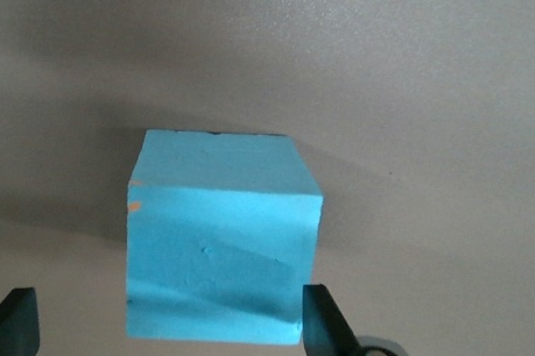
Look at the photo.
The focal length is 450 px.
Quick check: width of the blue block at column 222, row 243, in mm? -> Somewhere near 61 millimeters.
